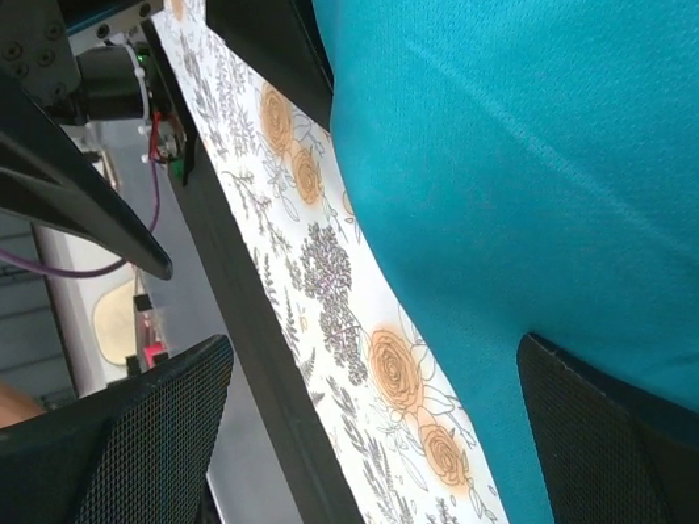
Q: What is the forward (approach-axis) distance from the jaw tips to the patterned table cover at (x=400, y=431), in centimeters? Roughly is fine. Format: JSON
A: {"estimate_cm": 2}
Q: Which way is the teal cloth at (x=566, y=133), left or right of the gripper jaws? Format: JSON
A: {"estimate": "right"}
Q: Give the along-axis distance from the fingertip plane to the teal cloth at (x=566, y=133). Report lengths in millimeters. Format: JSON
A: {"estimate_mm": 12}
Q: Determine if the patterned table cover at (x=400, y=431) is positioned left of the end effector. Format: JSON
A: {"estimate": false}
